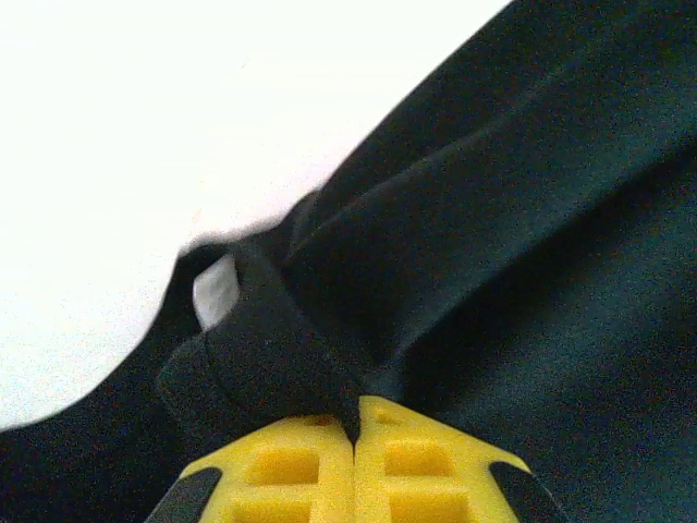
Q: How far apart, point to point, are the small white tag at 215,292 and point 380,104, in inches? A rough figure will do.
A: 8 inches
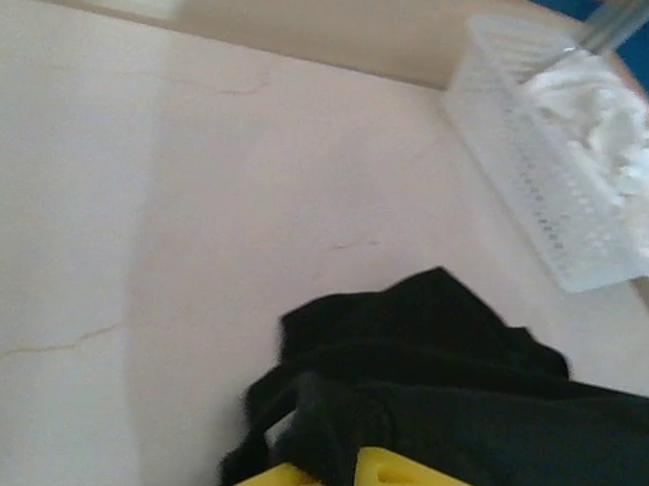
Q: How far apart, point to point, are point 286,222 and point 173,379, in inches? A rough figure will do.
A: 6 inches
